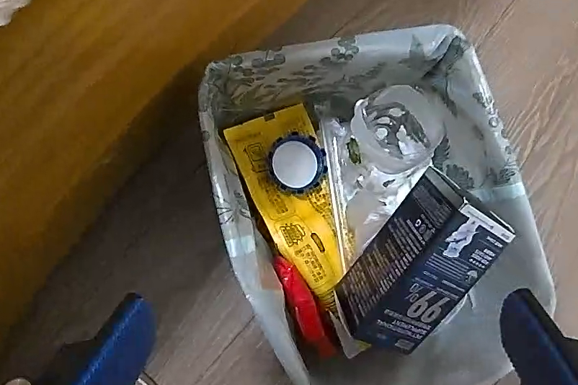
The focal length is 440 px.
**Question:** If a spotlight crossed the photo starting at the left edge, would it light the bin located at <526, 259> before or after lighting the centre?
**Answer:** after

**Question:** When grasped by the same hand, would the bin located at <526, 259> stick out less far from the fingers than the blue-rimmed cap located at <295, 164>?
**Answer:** no

